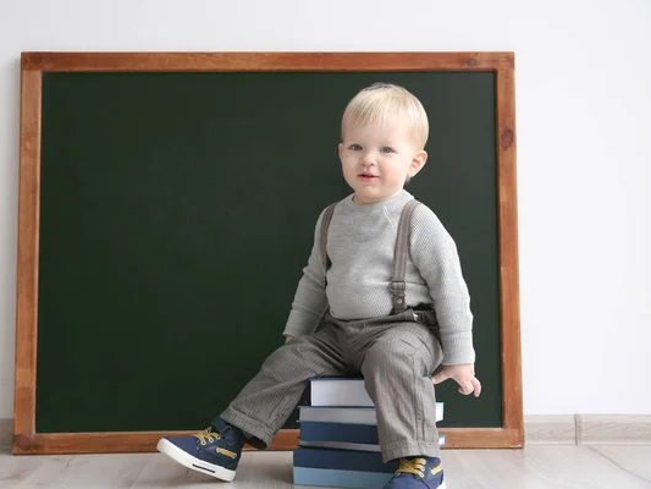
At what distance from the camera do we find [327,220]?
1.57 m

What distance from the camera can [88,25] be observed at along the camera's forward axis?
1.77m

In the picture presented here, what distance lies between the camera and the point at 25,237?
66.8 inches

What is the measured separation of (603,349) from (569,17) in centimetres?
87

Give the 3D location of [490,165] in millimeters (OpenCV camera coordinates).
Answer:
(421, -201, 1788)

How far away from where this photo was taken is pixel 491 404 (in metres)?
1.75

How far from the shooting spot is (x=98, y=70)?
1.73 m

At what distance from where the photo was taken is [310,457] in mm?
1369

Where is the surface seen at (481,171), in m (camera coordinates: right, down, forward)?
(0.40, -0.19, 1.78)

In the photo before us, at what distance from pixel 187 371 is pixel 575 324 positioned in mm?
995

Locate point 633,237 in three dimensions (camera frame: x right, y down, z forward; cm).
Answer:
(80, -2, 183)

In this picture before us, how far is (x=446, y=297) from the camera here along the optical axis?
1.39 meters

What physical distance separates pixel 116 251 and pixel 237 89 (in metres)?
0.51

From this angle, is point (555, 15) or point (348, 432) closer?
point (348, 432)

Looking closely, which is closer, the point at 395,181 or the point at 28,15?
the point at 395,181

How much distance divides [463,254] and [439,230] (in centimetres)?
37

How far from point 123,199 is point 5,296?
38cm

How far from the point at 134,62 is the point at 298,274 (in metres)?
0.67

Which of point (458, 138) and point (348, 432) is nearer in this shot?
point (348, 432)

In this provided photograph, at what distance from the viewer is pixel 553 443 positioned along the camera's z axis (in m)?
1.76

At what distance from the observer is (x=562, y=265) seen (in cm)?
181
